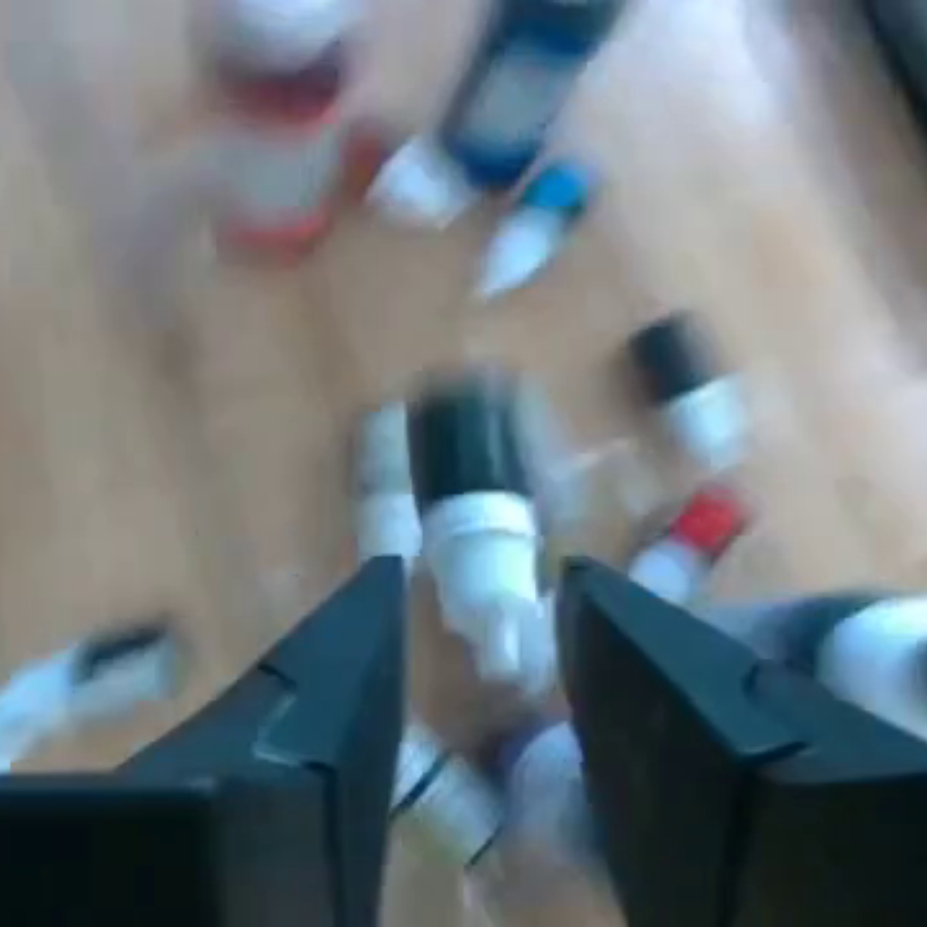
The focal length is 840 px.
(1) The red-capped bottle at (281, 42), left of the hand or right of it?
Solution: Left.
(2) Determine whether the gripper is lined up with the blue-capped bottle at (487, 119) to a tolerance of 5 centimeters.
Solution: No.
(3) Tell me the distance from the camera to the blue-capped bottle at (487, 119). (Unit: cm)
Solution: 24.1 centimeters.
(4) How far in front of the tool tip does the red-capped bottle at (281, 42) sit along the approach axis, ignoring sideways offset in cm?
Solution: 9.8 centimeters.
